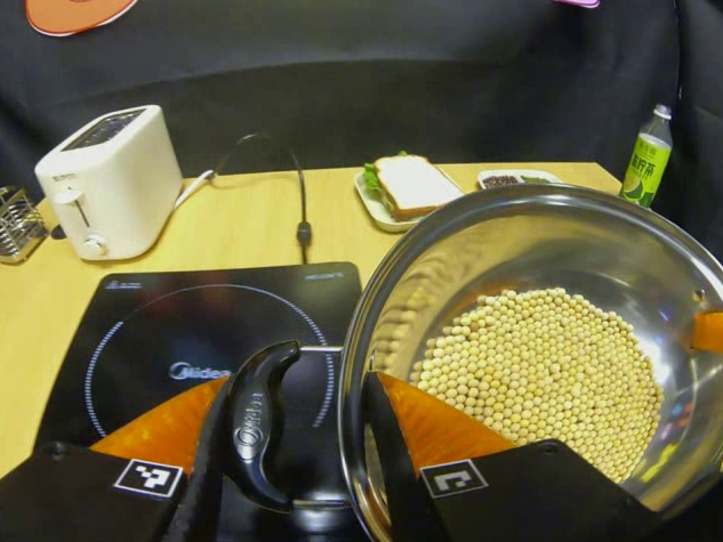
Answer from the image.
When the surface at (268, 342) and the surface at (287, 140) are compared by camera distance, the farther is the surface at (287, 140).
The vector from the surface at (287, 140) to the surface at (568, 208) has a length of 52 cm.
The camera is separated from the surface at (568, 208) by 19 cm.
